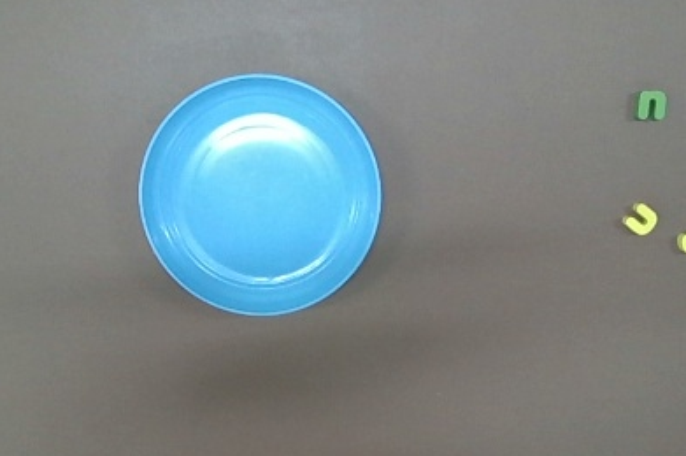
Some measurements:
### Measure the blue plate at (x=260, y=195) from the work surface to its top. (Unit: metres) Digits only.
0.020

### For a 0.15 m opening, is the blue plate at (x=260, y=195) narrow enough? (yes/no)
No

